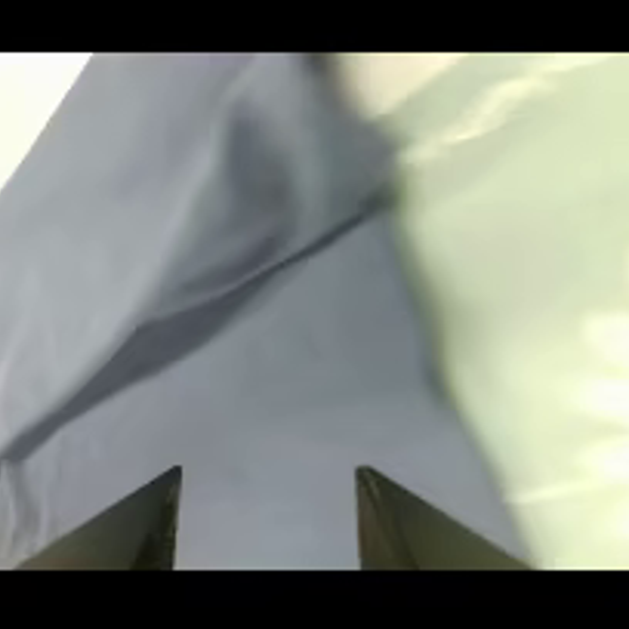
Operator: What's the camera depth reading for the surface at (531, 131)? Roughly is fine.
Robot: 0.21 m
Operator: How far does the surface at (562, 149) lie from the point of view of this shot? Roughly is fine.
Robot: 0.21 m
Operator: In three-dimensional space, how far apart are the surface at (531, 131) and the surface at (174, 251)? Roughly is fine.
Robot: 0.17 m
